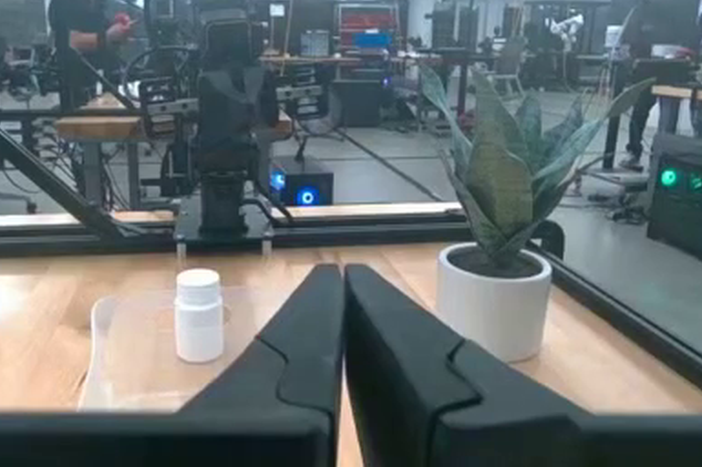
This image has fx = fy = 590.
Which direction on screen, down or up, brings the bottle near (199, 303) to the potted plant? up
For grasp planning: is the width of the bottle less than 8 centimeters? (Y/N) Y
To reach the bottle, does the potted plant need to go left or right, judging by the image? left
